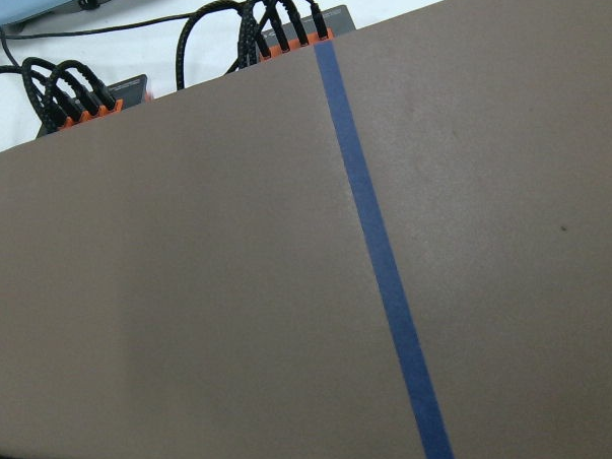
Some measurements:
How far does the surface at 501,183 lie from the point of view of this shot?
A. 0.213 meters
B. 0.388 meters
A
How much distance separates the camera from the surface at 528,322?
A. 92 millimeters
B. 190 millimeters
B
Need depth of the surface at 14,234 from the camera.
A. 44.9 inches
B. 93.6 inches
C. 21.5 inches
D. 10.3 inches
D
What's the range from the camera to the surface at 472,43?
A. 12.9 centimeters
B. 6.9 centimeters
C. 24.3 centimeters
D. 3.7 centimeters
C
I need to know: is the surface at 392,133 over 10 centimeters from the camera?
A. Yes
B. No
A
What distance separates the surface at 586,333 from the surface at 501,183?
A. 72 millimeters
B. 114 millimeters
A
